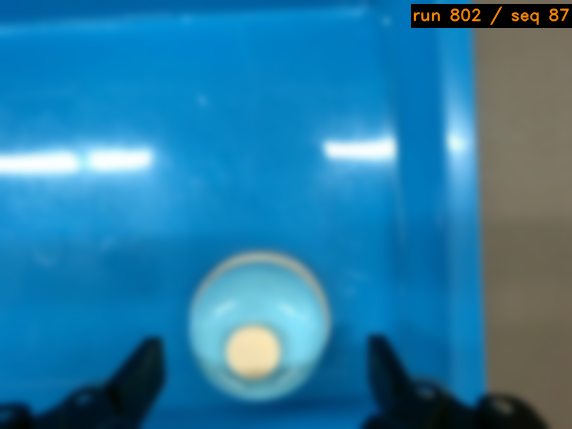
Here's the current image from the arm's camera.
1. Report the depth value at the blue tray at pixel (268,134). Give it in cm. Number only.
16.5
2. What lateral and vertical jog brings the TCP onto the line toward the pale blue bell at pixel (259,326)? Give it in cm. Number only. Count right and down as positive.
(0.0, -2.2)
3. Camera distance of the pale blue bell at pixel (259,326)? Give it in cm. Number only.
13.0
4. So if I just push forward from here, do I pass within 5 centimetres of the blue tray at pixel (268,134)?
Nope.
